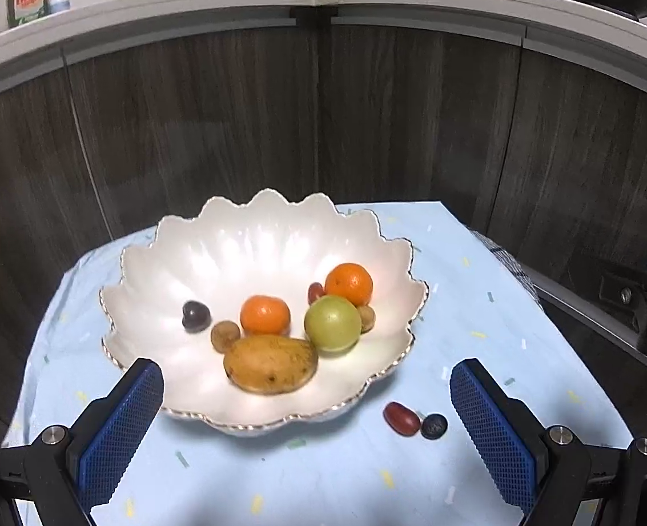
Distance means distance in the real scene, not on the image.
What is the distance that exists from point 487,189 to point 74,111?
0.597 m

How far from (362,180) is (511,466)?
629mm

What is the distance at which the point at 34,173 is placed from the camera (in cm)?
34.5

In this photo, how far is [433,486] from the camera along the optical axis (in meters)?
0.209

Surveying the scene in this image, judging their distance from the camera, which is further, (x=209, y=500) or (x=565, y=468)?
(x=209, y=500)

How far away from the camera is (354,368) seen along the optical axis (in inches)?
10.97

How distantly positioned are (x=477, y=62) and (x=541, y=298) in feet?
1.187

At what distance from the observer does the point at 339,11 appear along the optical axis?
19.67 inches

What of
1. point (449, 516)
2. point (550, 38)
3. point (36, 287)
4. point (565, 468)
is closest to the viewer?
point (565, 468)

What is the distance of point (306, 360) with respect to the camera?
0.878 ft

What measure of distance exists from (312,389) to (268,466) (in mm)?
72

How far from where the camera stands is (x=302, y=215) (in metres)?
0.395

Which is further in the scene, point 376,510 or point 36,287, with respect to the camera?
point 36,287

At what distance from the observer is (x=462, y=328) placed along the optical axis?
328 millimetres

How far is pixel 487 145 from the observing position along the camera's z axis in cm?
44.1

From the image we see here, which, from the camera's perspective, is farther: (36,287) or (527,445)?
(36,287)

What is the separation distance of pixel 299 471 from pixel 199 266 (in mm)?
240

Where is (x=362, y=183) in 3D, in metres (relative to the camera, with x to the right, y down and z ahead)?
(0.077, -0.154, 0.663)

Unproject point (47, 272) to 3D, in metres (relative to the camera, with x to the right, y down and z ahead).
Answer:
(-0.421, 0.015, 0.416)

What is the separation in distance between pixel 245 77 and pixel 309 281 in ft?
1.219

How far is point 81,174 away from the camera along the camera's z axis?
40.0cm

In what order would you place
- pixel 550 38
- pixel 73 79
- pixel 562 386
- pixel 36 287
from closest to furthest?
1. pixel 562 386
2. pixel 550 38
3. pixel 73 79
4. pixel 36 287

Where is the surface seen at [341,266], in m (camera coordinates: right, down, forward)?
(0.017, 0.003, 0.331)
